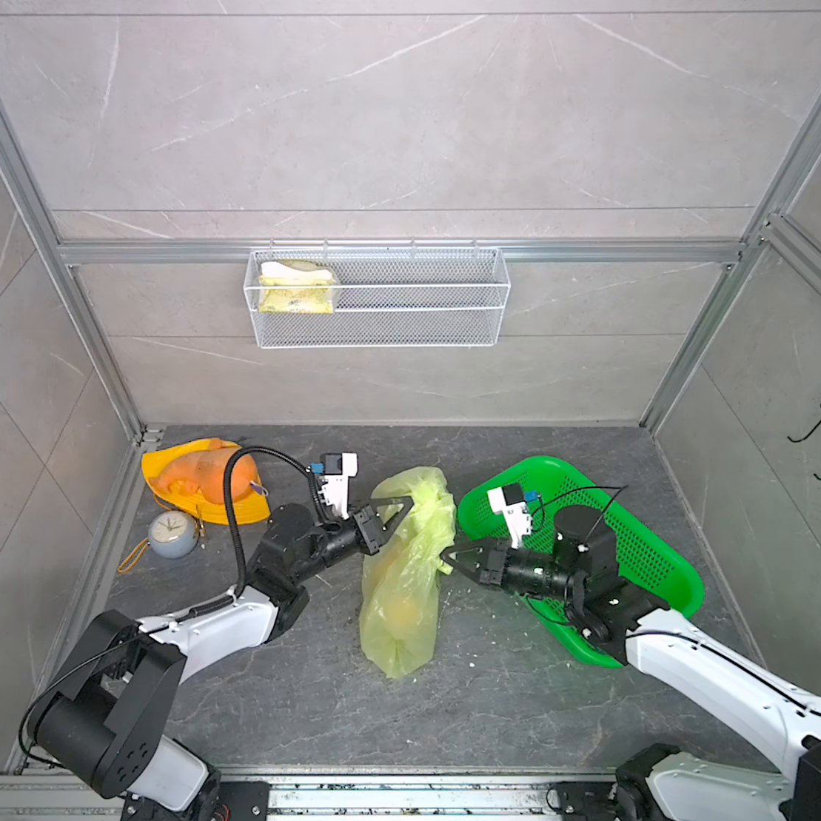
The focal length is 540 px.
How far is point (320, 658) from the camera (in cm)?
89.6
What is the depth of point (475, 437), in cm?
121.5
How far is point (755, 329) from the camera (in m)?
0.95
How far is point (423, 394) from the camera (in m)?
1.20
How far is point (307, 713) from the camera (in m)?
0.84
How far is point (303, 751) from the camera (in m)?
0.81
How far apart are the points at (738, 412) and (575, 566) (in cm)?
62.8
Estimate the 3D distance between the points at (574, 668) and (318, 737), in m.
0.43
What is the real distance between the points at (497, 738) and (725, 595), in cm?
54.7
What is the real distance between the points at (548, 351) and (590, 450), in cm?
24.9
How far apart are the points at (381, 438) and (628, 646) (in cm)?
73.0
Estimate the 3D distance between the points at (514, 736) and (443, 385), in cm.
70.0
